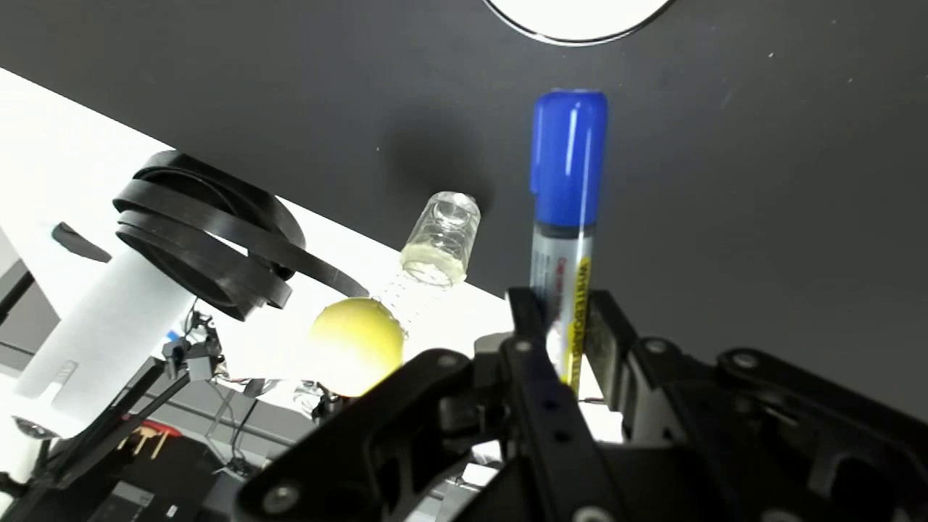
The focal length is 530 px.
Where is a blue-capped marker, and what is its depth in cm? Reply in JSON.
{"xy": [571, 111], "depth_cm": 14.0}
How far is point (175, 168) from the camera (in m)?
0.547
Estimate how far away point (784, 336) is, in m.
0.494
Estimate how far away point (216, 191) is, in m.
0.551
